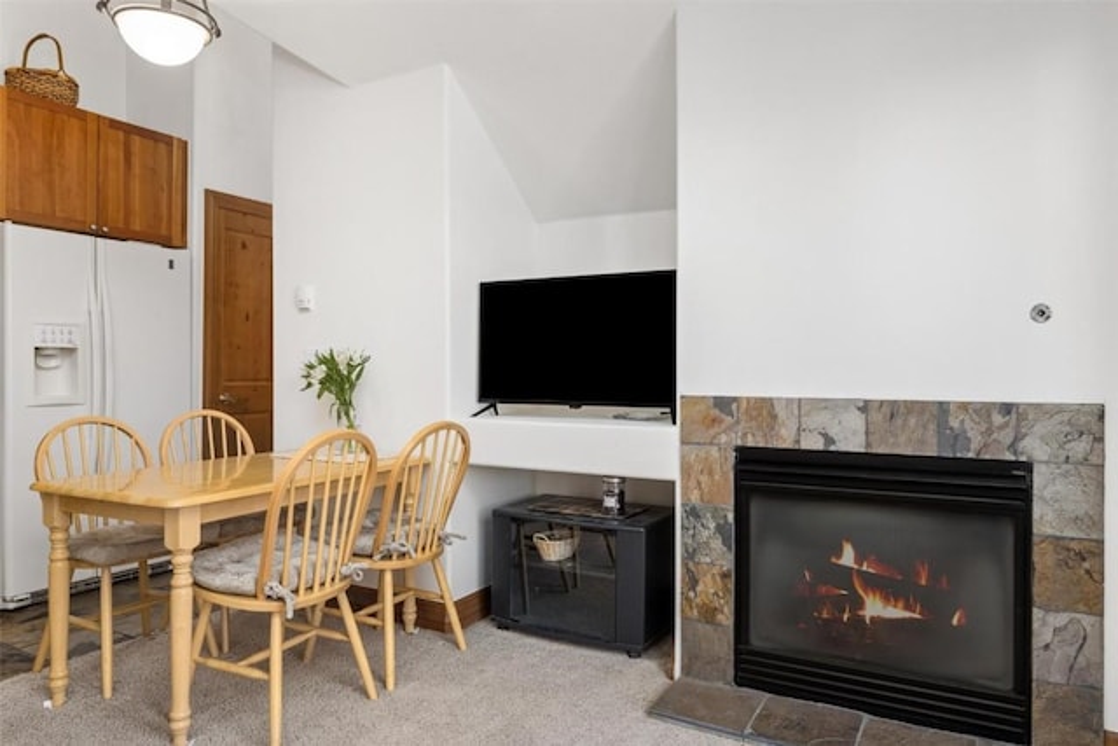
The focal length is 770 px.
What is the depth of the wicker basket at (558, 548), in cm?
316.8
